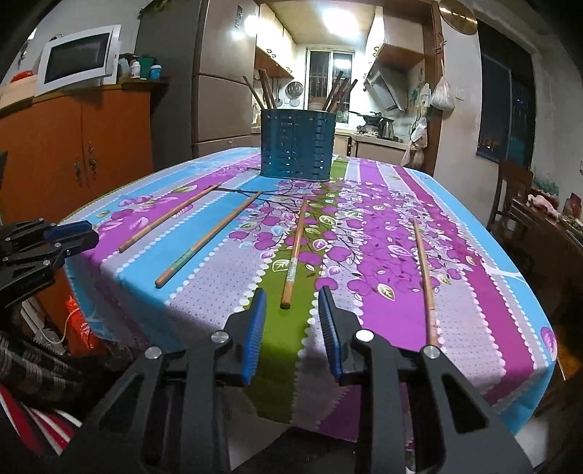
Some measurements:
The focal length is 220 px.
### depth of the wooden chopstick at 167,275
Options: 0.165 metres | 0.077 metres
0.165 metres

